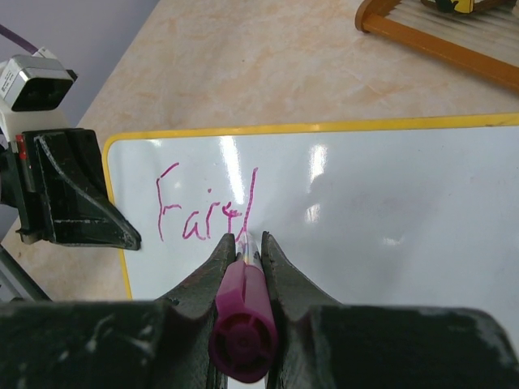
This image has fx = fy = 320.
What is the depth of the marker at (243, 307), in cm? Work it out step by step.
Real span ≈ 1.3 cm
Edges: (215, 303), (271, 312)
Apparent span = √((271 − 215)² + (312 − 303)²) = 57 px
Distance = focal length × real span ÷ apparent span = 320 × 1.3 ÷ 57 = 7.3 cm
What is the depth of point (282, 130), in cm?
19.3
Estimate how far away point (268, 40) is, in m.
0.504
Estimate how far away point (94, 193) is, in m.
0.279
